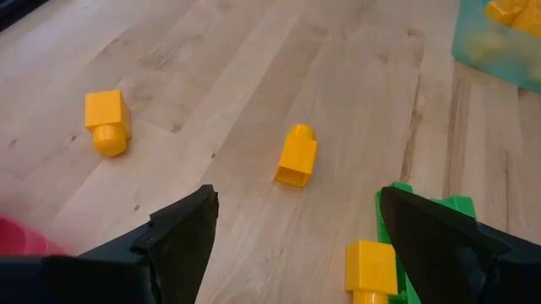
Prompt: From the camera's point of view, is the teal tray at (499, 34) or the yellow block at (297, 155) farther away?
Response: teal tray

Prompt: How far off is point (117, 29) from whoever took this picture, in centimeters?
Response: 35.0

